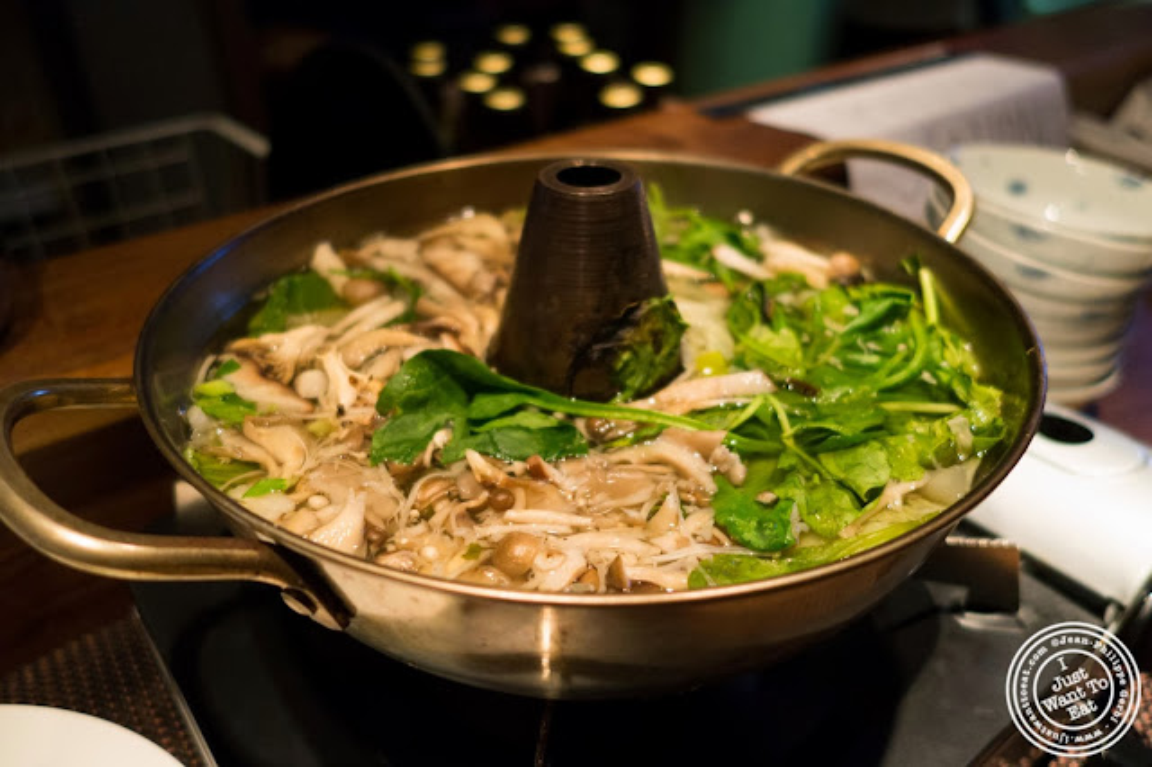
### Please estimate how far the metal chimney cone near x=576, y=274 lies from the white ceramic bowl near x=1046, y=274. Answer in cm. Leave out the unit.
24.2

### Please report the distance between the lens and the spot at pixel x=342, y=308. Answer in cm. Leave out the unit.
45.2

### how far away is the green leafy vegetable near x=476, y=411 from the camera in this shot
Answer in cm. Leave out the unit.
37.4

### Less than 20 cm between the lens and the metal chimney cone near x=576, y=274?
no

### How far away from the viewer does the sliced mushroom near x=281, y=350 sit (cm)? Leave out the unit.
41.6

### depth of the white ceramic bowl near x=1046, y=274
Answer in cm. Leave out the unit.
49.5

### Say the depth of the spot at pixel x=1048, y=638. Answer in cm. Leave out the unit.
38.2

